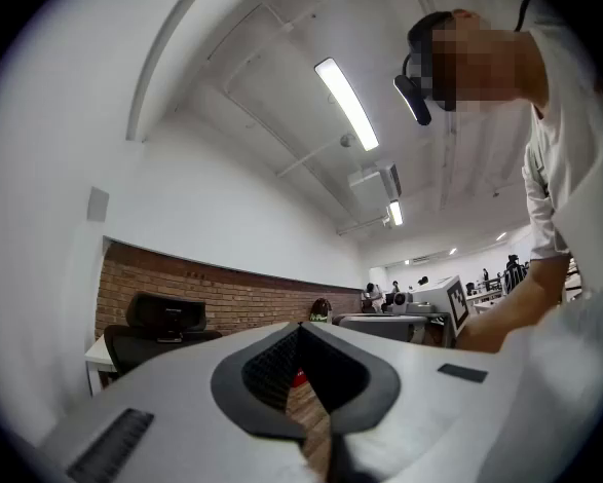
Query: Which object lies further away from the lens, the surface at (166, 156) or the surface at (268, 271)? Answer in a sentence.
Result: Of the surface at (166, 156) and the surface at (268, 271), the more distant from the viewpoint is the surface at (268, 271).
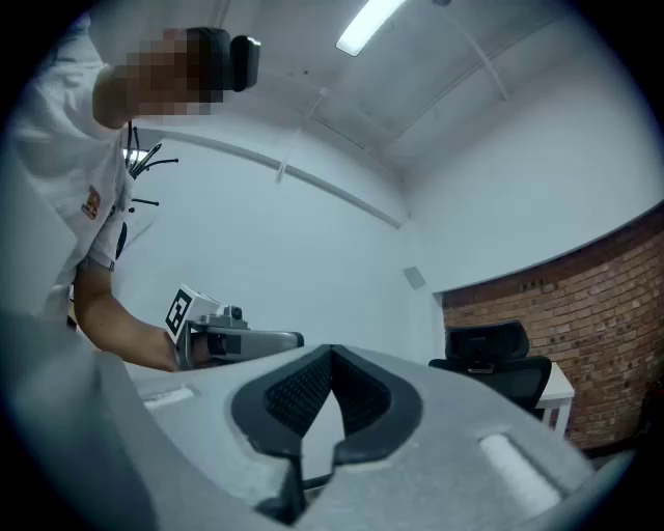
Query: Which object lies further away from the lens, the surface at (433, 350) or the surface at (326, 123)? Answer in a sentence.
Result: Of the surface at (433, 350) and the surface at (326, 123), the more distant from the viewpoint is the surface at (326, 123).
